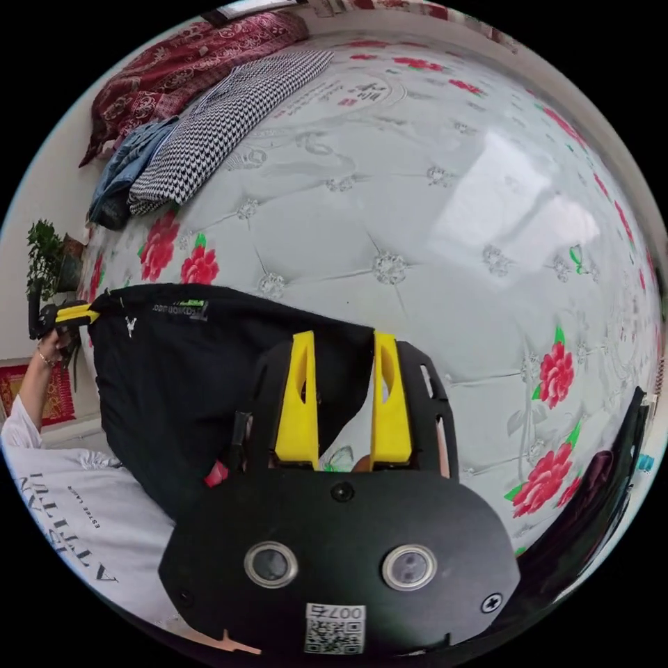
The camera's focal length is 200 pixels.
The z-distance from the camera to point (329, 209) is 17.3 cm.
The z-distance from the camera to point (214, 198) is 20.2 cm.
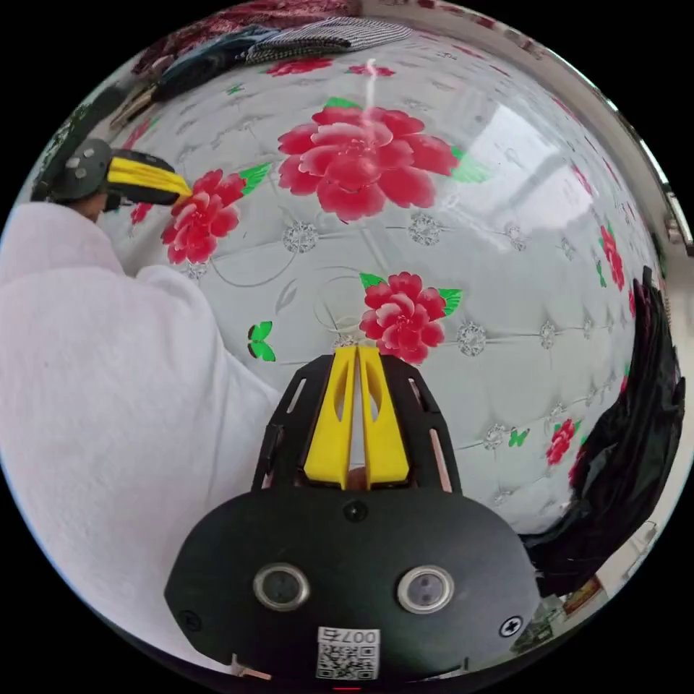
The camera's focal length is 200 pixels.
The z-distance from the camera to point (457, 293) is 15.8 cm.
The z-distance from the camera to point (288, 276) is 16.5 cm.
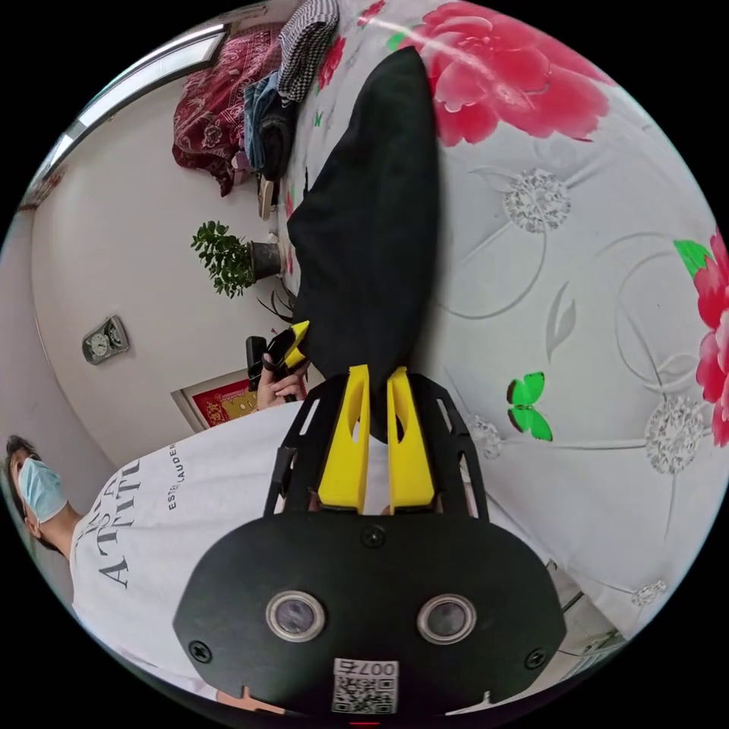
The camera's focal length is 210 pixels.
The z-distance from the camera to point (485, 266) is 9.5 cm.
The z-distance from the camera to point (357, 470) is 6.8 cm.
